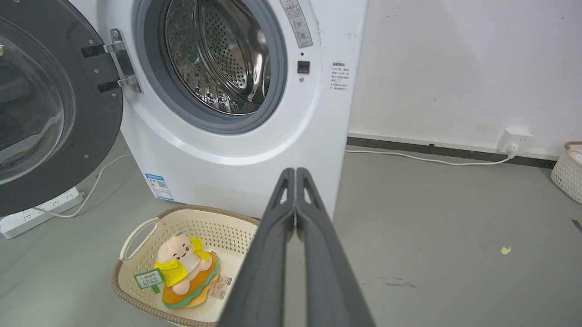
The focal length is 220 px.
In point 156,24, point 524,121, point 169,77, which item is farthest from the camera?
point 524,121

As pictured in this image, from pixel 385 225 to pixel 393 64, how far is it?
586 mm

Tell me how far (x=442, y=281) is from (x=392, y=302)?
153 mm

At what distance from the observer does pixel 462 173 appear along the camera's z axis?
89.7cm

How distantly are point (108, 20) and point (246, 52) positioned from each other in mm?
416

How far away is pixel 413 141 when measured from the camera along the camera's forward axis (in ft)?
3.200

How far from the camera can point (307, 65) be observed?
1.346 ft

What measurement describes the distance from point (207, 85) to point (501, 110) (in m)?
1.090

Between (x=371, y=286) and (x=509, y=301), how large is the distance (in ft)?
1.098

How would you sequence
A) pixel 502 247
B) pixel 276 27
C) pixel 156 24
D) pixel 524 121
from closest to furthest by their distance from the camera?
1. pixel 276 27
2. pixel 156 24
3. pixel 502 247
4. pixel 524 121

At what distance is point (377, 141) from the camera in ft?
3.364

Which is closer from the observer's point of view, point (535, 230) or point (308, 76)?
point (308, 76)

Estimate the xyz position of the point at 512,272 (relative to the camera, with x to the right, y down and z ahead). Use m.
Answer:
(0.599, 0.300, 0.569)

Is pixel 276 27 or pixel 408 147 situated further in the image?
pixel 408 147

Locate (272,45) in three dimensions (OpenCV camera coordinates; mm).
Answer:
(-32, -209, 401)

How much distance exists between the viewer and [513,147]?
2.796 ft

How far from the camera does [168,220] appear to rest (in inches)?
22.28

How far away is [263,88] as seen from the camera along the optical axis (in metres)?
0.840

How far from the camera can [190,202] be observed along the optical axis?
0.728 meters

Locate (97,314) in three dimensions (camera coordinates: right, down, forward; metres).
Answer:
(-0.461, 0.368, 0.507)

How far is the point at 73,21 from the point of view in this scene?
15.42 inches

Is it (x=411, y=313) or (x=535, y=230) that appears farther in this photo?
(x=535, y=230)

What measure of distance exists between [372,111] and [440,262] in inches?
23.98
